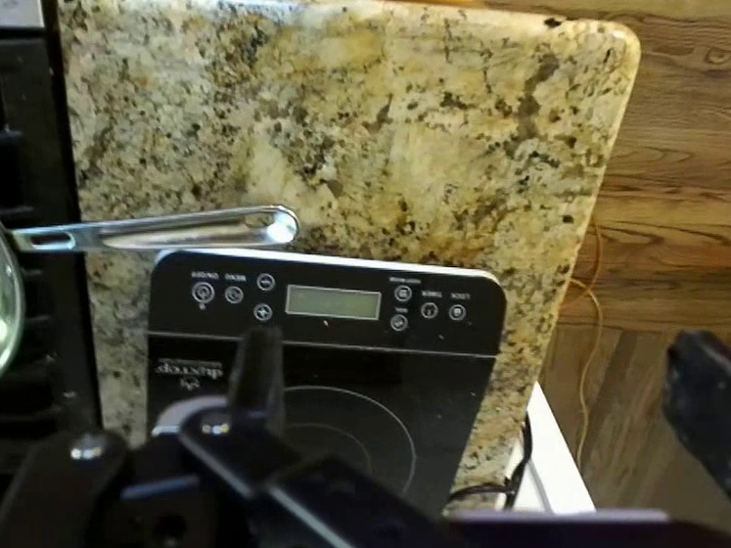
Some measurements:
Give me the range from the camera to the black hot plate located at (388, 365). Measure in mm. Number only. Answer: 615
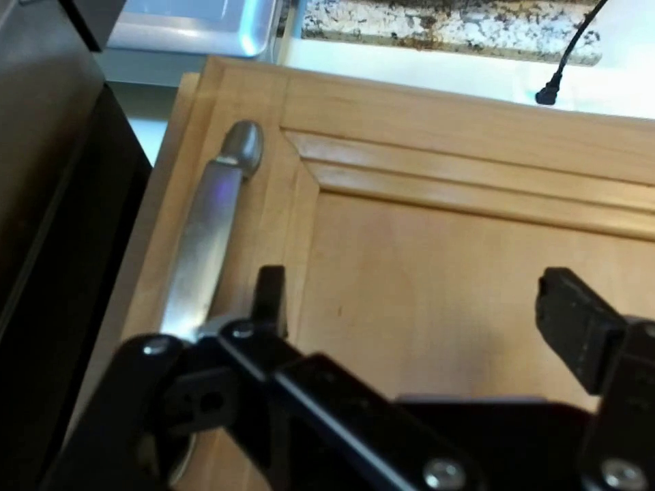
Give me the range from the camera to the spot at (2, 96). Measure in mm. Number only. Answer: 145
